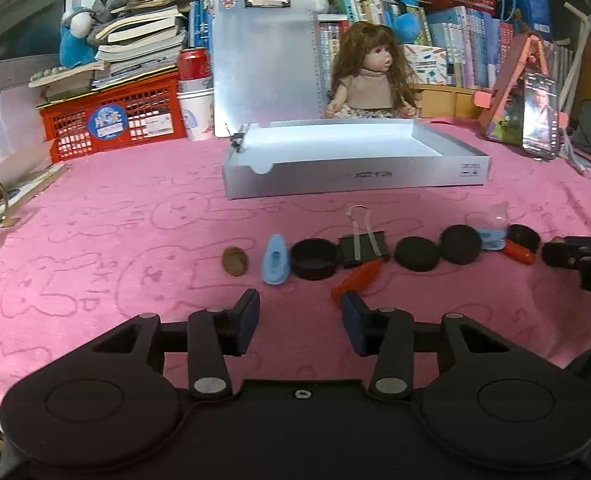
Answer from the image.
Which one is closer to the lens, point (x=460, y=176) or point (x=303, y=109), in this image? Answer in a sentence.
Out of point (x=460, y=176) and point (x=303, y=109), closest to the camera is point (x=460, y=176).
what is distance of point (x=77, y=249) to the camera
Answer in millimetres. Tell me briefly.
Point (x=77, y=249) lies at roughly 237 millimeters from the camera.
Compute the norm of the vector from point (x=460, y=176) to point (x=155, y=243). Answer in millimetres. Tell me briefly.
Going straight from point (x=460, y=176) to point (x=155, y=243) covers 323 millimeters.
Work out how far point (x=219, y=242) is from point (x=181, y=123). Answer in millimetres. Answer in a sentence.
The actual distance between point (x=219, y=242) and point (x=181, y=123) is close to 462 millimeters.
Where along the depth axis is point (x=534, y=204), counting from the camera? Answer in millimetres. Tell me briefly.
From the lens, point (x=534, y=204) is about 277 millimeters away.
Point (x=155, y=243) or point (x=181, y=123), farther from camera? Answer in a sentence.
In terms of distance to the camera, between point (x=155, y=243) and point (x=181, y=123) the larger belongs to point (x=181, y=123).
Using depth, how far is point (x=534, y=204) from point (x=77, y=249)? Answer in millimetres. Tell me briefly.
As the crow flies, point (x=534, y=204) to point (x=77, y=249) is 485 millimeters.
Can you tell if point (x=219, y=242) is more than 100 millimeters away from the camera? Answer yes or no.
yes
